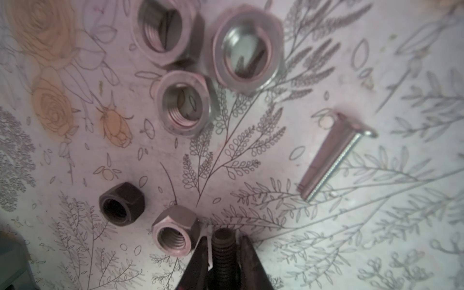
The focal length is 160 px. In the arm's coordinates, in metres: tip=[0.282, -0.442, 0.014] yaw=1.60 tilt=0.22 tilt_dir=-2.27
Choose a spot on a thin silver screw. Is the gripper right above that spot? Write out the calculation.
Thin silver screw: at (334, 160)
Spot straight below the gripper: (227, 241)
Offset right in the picture ≈ 0.047 m
Offset up in the picture ≈ 0.052 m
Picture right, in the arm's axes = (cos(yaw), sin(yaw)) = (cos(1.60), sin(1.60)) = (-0.029, 1.000)
Picture up, in the arm's axes = (-sin(yaw), cos(yaw)) = (-1.000, -0.029)
Move = offset right × picture right + offset up × picture up = 0.047 × (-0.029, 1.000) + 0.052 × (-1.000, -0.029) = (-0.053, 0.045) m
New position = tip + move = (0.282, -0.442) + (-0.053, 0.045) = (0.229, -0.397) m
Distance to move = √((-0.053)² + 0.045²) = 0.070 m
Lined up (within 0.02 m)? 0.070 ≥ 0.02, so no
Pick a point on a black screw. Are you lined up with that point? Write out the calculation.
Black screw: at (223, 250)
Spot straight below the gripper: (227, 241)
Offset right in the picture ≈ 0.000 m
Offset up in the picture ≈ 0.010 m, after correcting for the viewing angle (in raw pixels, the point is below the landing spot)
Picture right, in the arm's axes = (cos(yaw), sin(yaw)) = (cos(1.60), sin(1.60)) = (-0.029, 1.000)
Picture up, in the arm's axes = (-sin(yaw), cos(yaw)) = (-1.000, -0.029)
Move = offset right × picture right + offset up × picture up = 0.000 × (-0.029, 1.000) + 0.010 × (-1.000, -0.029) = (-0.010, 0.000) m
New position = tip + move = (0.282, -0.442) + (-0.010, 0.000) = (0.272, -0.442) m
Distance to move = √((-0.010)² + 0.000²) = 0.010 m
Lined up (within 0.02 m)? 0.010 < 0.02, so yes
